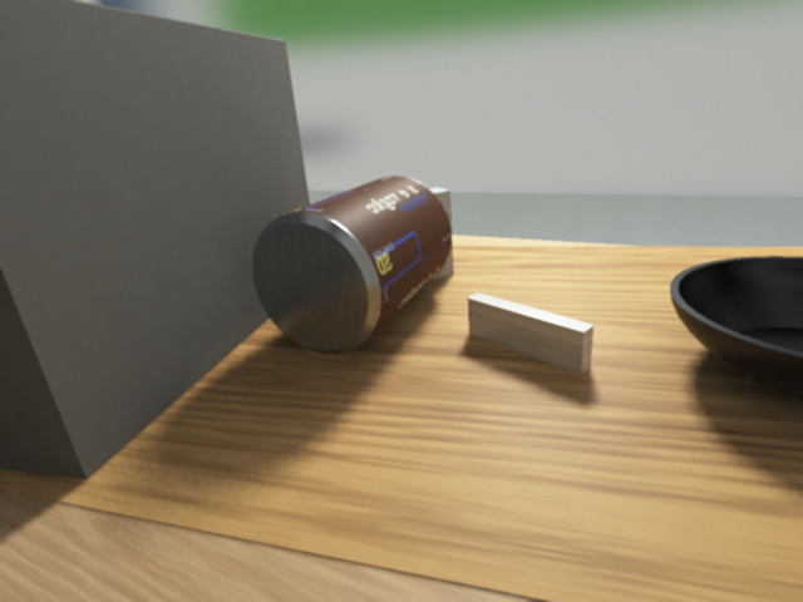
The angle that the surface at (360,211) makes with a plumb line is 61 degrees.
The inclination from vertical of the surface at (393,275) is 4 degrees.
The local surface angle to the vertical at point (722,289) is 38 degrees.
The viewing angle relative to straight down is 68 degrees.
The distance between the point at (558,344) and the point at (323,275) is 11 centimeters.
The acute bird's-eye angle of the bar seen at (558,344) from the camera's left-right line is 48 degrees.
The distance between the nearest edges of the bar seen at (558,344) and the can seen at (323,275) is 3 centimeters.
